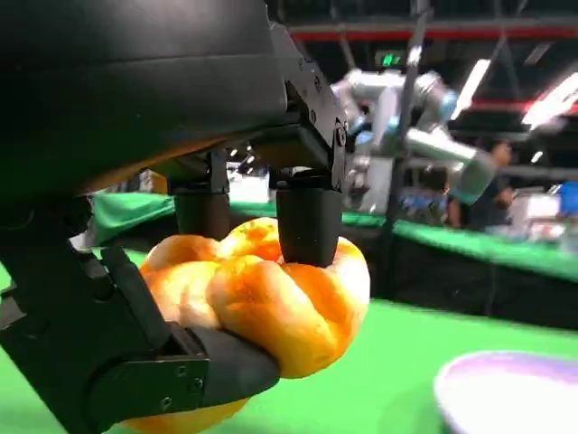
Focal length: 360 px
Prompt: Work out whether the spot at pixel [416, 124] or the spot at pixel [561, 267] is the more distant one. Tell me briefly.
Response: It's the spot at pixel [416, 124].

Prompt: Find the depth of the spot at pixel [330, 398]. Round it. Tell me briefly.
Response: About 0.21 m from the camera.

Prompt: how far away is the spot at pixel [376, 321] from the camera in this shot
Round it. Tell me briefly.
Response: Looks like 0.38 m.

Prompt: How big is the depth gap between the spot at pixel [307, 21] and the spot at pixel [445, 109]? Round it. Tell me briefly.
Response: Something like 2.23 m.

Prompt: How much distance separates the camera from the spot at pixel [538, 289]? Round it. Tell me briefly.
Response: I'd estimate 0.74 m.

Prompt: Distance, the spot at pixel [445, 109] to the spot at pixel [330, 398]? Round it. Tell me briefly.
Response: About 1.65 m apart.

